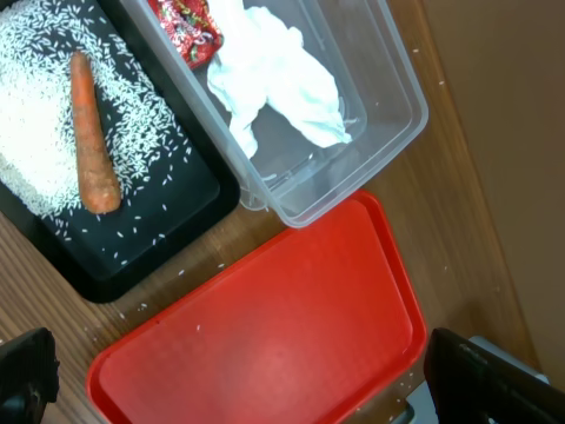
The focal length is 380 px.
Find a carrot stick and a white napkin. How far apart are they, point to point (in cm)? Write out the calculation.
Carrot stick: pixel (97, 178), depth ≈ 34.2 cm
White napkin: pixel (264, 71), depth ≈ 37.4 cm
Offset across the image ≈ 18.6 cm
Depth offset = 37.4 − 34.2 = 3.2 cm
Straight-line distance = √(offset across the image² + depth offset²) = √(18.6² + 3.2²) = 18.9 cm
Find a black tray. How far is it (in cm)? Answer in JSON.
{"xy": [201, 196], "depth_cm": 41.5}
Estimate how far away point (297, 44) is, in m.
0.37
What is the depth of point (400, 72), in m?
0.36
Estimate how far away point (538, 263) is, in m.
0.56
